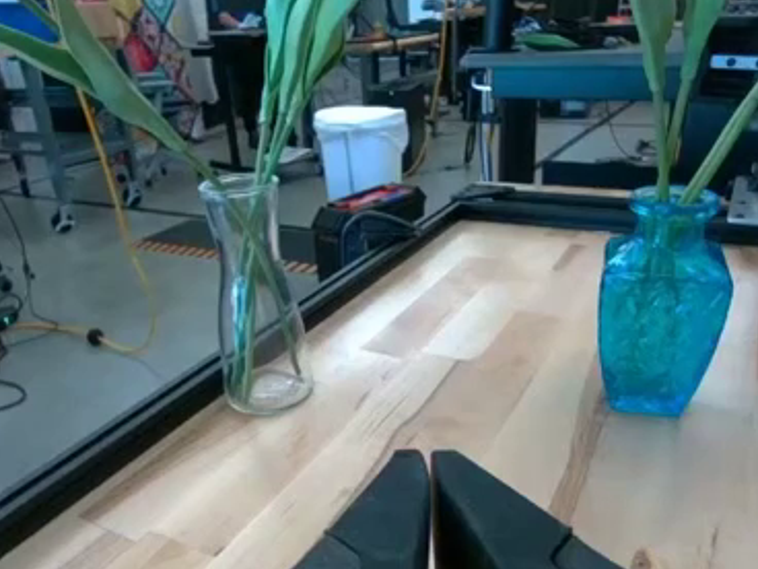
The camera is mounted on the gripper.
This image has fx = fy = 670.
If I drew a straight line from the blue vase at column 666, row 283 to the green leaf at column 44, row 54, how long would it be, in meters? 0.322
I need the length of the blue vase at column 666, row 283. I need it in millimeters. 127
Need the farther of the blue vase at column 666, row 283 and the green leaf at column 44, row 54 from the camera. blue vase
